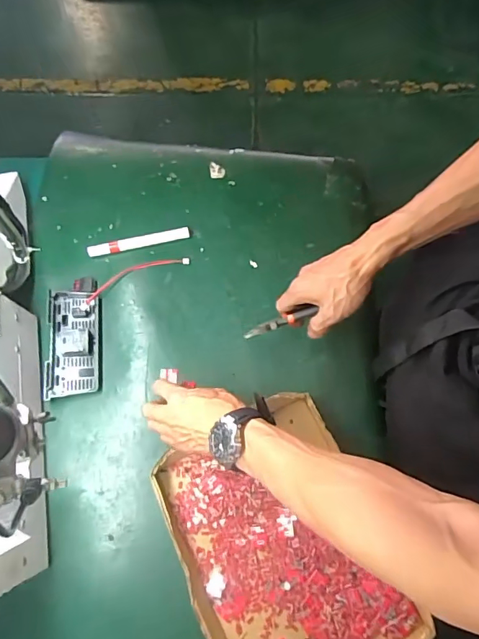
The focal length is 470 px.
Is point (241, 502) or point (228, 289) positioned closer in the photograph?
point (241, 502)

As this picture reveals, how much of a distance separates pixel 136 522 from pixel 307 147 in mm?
1472

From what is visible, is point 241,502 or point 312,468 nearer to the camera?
point 312,468

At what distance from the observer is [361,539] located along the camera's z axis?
1.094 ft

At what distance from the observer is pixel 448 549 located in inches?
11.64

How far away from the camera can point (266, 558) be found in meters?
0.577

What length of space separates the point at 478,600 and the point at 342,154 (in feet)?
5.360

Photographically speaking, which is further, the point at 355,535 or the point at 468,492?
the point at 468,492

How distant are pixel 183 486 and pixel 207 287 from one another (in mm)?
275

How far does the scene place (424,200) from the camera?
0.454m

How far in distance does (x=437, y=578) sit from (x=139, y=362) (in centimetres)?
45.7

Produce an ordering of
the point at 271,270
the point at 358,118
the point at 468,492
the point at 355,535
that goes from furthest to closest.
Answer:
the point at 358,118 → the point at 271,270 → the point at 468,492 → the point at 355,535

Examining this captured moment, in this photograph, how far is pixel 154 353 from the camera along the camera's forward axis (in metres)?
0.650

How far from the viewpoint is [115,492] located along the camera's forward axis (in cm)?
60.4

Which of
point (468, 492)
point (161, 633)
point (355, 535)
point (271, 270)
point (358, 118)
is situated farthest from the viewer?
point (358, 118)

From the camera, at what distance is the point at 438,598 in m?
0.282

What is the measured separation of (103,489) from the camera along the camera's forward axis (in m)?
0.604

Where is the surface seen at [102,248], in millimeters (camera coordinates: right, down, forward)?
(-199, -103, 679)

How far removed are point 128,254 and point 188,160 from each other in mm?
183

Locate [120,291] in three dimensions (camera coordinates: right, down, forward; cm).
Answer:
(-17.2, -4.0, 67.3)

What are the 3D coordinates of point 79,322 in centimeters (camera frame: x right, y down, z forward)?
(-22.4, 0.5, 65.3)

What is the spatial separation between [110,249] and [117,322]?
109 mm

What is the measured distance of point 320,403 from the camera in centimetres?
62.9
